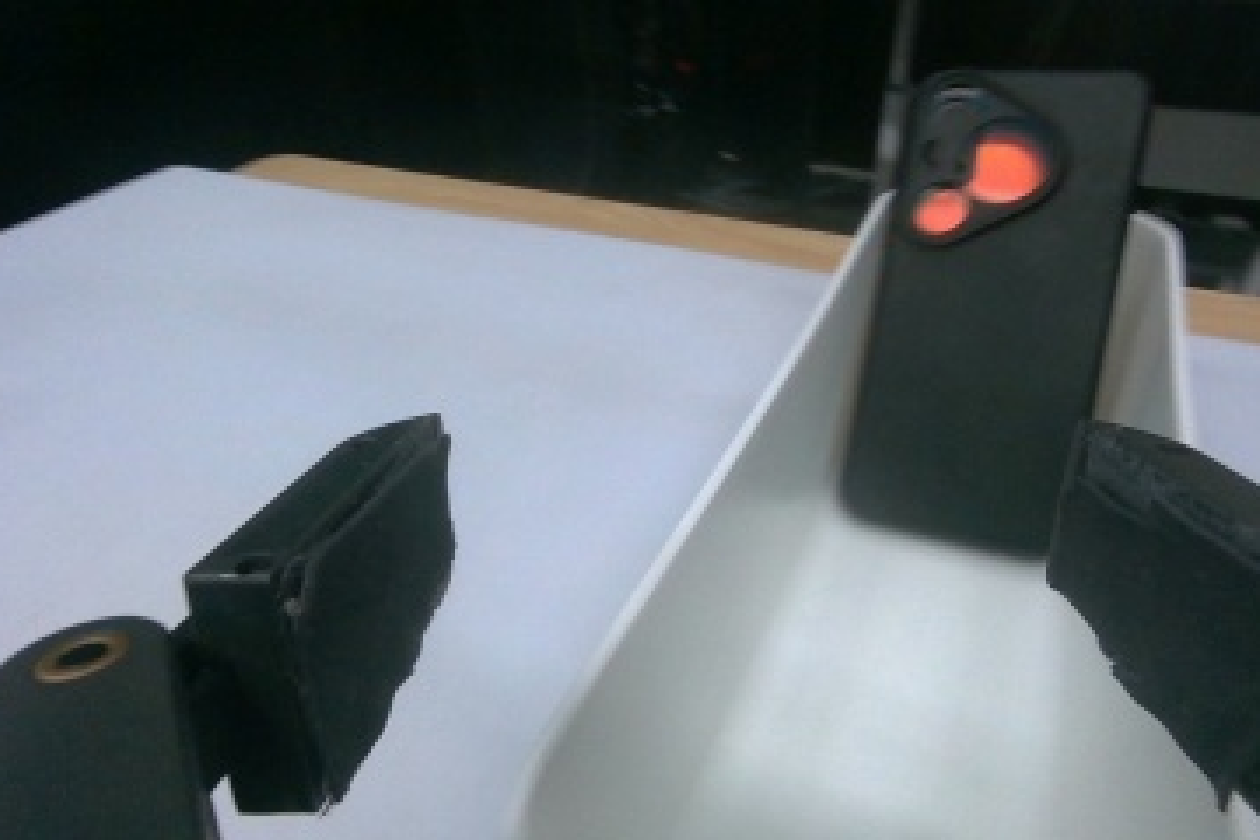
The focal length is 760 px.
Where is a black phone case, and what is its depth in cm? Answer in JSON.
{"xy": [999, 278], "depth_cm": 25.5}
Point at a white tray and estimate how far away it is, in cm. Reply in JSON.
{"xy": [848, 687], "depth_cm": 22.6}
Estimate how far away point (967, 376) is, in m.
0.257
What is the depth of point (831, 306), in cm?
22.6
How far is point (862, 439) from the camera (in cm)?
26.8
